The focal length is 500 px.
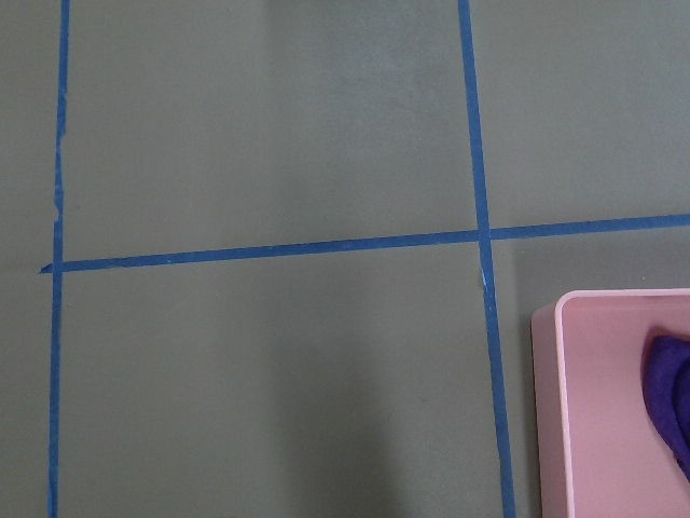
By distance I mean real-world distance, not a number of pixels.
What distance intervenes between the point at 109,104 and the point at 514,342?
449 millimetres

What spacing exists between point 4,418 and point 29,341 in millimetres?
75

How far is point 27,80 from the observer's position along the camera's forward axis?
512 millimetres

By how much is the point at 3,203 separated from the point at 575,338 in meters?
0.555

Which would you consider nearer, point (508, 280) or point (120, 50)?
point (508, 280)

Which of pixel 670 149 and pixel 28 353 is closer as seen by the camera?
pixel 670 149

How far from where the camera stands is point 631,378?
0.410 meters

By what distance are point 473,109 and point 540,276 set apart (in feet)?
0.531

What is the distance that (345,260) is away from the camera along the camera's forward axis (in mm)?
452

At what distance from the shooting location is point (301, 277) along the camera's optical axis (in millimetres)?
455

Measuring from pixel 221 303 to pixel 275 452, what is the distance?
14.1 centimetres

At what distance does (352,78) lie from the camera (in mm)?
471

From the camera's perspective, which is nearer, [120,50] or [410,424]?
[410,424]

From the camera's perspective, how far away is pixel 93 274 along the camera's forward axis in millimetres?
479

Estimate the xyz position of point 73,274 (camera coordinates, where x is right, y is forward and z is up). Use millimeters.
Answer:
(-263, 481, -17)

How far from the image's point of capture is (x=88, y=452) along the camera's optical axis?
0.460 meters

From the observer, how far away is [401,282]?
44.4 cm

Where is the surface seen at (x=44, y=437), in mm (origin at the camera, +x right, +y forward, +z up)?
(-283, 466, -169)

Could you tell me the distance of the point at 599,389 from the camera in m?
0.412

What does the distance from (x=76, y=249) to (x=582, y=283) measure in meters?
0.469

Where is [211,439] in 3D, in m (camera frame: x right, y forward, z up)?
(-0.121, 0.448, -0.164)
